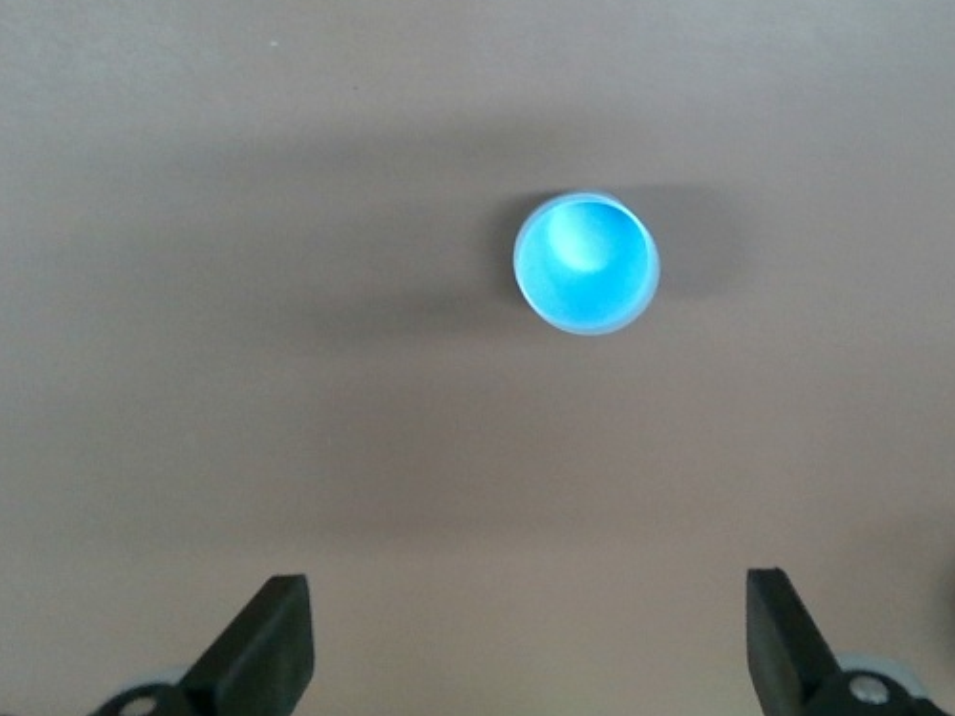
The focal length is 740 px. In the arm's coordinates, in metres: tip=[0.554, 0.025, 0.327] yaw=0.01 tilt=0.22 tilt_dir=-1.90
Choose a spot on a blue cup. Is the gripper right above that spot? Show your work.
Blue cup: at (587, 268)
Spot straight below the gripper: (595, 249)
Offset right in the picture: about -0.005 m
Offset up in the picture: about -0.012 m
Picture right, in the arm's axes = (cos(yaw), sin(yaw)) = (cos(0.01), sin(0.01)) = (1.000, 0.010)
Picture up, in the arm's axes = (-sin(yaw), cos(yaw)) = (-0.010, 1.000)
Move = offset right * picture right + offset up * picture up = -0.005 * (1.000, 0.010) + (-0.012) * (-0.010, 1.000) = (-0.005, -0.012) m
Goal = tip + move = (0.554, 0.025) + (-0.005, -0.012) = (0.549, 0.013) m
Distance to move = sqrt((-0.005)^2 + (-0.012)^2) = 0.013 m
Lined up (within 0.02 m)? 0.013 < 0.02, so yes
